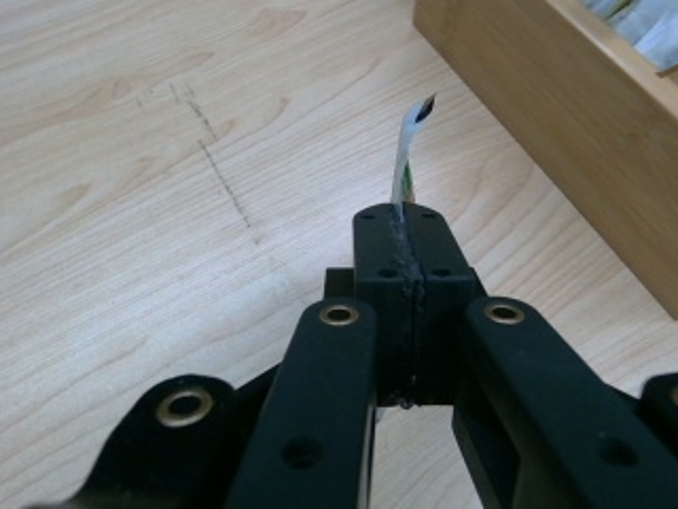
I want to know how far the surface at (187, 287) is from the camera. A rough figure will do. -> 216 millimeters
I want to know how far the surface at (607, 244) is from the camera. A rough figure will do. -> 219 millimeters
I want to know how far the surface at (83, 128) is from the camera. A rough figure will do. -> 260 millimeters
